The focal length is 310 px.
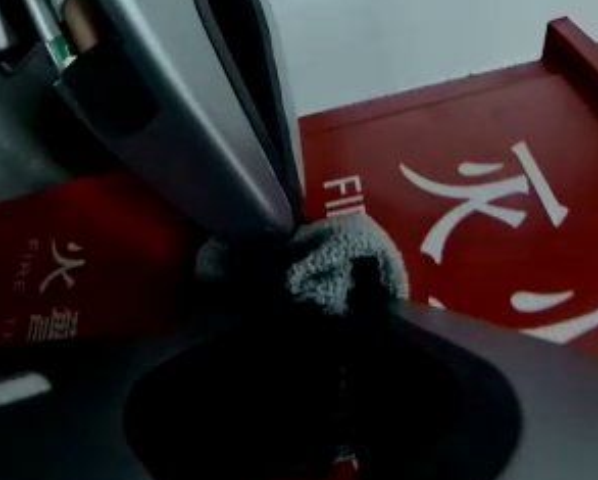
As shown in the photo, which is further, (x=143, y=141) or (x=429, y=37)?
(x=429, y=37)

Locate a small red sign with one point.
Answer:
[64, 264]

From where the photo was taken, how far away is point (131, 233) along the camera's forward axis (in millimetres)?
180

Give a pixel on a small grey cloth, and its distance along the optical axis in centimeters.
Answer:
(335, 264), 10.2 centimeters

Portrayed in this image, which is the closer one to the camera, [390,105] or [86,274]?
[390,105]

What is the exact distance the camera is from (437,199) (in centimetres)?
12.2

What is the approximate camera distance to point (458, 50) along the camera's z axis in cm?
33.6

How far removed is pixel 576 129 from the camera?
0.104 meters

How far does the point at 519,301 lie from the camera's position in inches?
3.84

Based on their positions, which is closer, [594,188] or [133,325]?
[594,188]

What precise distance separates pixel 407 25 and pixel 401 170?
327 mm

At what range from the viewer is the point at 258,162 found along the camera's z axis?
3.13 inches

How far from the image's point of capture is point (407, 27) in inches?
12.78

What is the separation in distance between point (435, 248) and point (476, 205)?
25mm

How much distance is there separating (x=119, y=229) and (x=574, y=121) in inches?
10.22

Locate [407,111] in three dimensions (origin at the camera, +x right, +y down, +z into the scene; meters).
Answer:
(0.056, -0.065, 0.144)

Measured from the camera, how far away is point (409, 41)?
337mm

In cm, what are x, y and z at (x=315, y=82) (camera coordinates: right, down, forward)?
(2.0, -21.7, 39.1)
